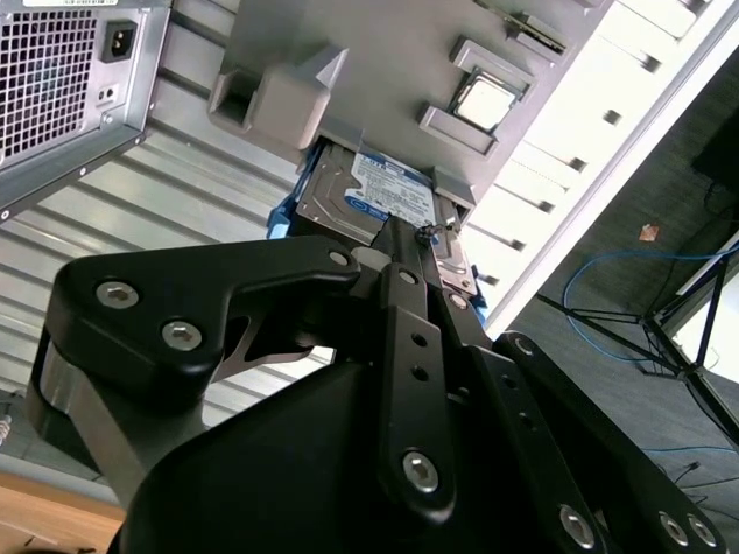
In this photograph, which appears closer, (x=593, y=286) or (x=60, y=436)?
(x=60, y=436)

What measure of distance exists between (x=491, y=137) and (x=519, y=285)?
0.142 m

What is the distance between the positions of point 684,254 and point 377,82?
128.4 centimetres

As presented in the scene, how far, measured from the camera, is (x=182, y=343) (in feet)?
0.231

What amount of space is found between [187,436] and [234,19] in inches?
12.49

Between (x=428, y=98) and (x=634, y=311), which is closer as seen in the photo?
(x=428, y=98)

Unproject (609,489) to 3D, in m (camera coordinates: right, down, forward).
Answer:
(0.045, 0.040, 0.086)

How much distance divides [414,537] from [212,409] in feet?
1.627

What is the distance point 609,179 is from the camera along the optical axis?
1.171 feet

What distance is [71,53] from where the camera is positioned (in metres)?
0.248

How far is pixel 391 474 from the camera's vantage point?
0.061 metres

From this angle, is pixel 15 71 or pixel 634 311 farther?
pixel 634 311

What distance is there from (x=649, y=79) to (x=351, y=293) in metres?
0.322

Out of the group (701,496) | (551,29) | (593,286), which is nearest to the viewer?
(551,29)

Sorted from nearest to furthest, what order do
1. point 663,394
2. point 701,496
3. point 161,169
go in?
point 161,169 → point 663,394 → point 701,496

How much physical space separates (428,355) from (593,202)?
33.3cm

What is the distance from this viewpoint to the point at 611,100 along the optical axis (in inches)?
12.92

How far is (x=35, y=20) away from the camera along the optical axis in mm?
212

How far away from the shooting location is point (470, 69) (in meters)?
0.307

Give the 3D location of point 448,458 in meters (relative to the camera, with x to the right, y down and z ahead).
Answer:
(0.012, 0.027, 0.067)

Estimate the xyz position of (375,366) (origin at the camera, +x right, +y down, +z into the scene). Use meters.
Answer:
(0.001, 0.017, 0.089)

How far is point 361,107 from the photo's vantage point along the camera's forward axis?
333mm

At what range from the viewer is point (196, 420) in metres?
0.073
